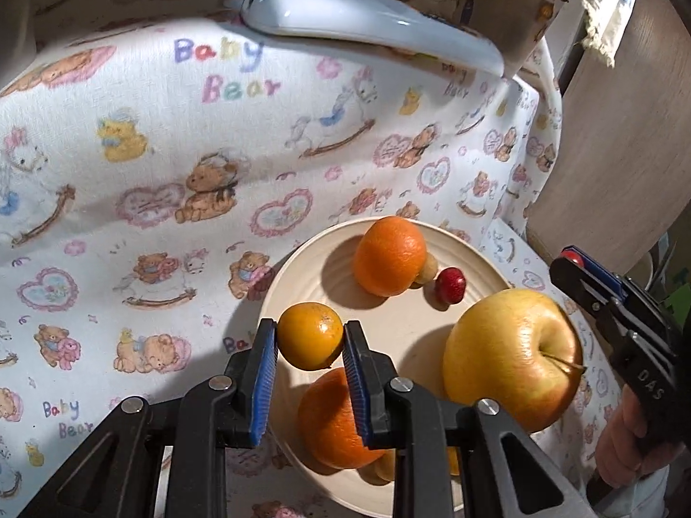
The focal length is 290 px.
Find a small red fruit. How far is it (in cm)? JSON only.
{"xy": [450, 286], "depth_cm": 18.5}
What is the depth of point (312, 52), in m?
0.088
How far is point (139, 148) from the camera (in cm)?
8.2
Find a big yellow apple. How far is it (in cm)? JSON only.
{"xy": [512, 359], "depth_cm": 10.4}
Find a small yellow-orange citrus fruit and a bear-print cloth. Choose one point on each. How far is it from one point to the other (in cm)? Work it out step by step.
Small yellow-orange citrus fruit: at (309, 336), depth ≈ 10.5 cm
Bear-print cloth: at (117, 220), depth ≈ 9.9 cm
Gap in the image plane ≈ 8.8 cm
Depth gap = 10.5 - 9.9 = 0.6 cm
Total distance = √(gap in the image plane² + depth gap²) = √(8.8² + 0.6²) = 8.8 cm
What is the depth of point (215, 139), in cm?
9.7
